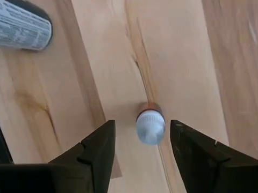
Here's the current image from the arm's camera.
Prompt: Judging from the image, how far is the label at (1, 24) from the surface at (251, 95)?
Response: They're about 15.9 cm apart.

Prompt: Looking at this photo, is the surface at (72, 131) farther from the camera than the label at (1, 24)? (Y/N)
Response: Y.

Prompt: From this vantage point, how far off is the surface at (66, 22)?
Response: It's about 12.8 cm away.

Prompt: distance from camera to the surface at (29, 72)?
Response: The camera is 13.6 cm from the surface at (29, 72).

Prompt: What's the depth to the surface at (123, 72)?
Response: Approximately 12.8 cm.

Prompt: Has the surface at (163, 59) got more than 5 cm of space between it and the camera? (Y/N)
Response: Y.

